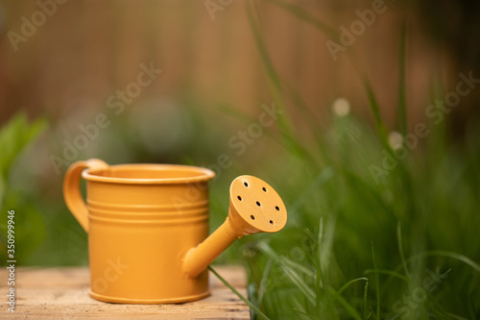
the miniature watering can @ (x=159, y=228) ↔ the watering can rim @ (x=166, y=167) distance: 7 centimetres
distance the watering can base @ (x=148, y=301) to the watering can handle @ (x=75, y=189): 10 centimetres
the watering can spout-the watering can rim closer to camera: the watering can spout
distance camera to the watering can handle: 52 centimetres
3D dist the watering can spout @ (x=240, y=221) to point (x=354, y=258): 12 centimetres
depth at point (x=354, y=258): 53 centimetres
